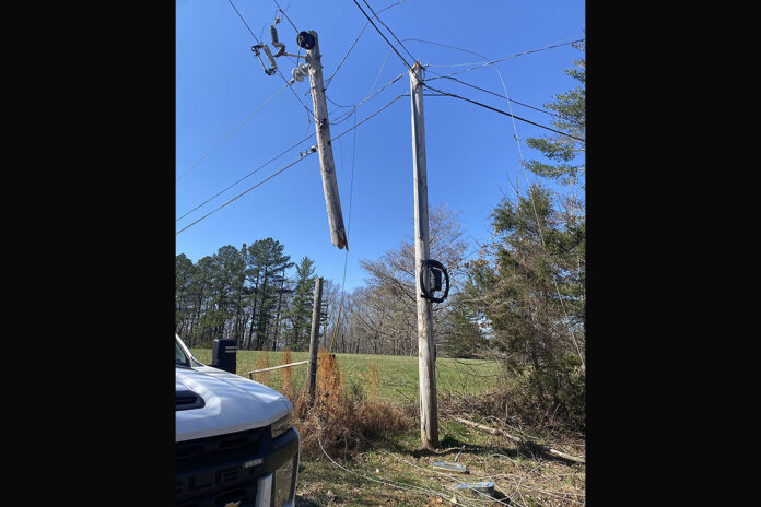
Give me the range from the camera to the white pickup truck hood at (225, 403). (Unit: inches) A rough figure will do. 145 inches.
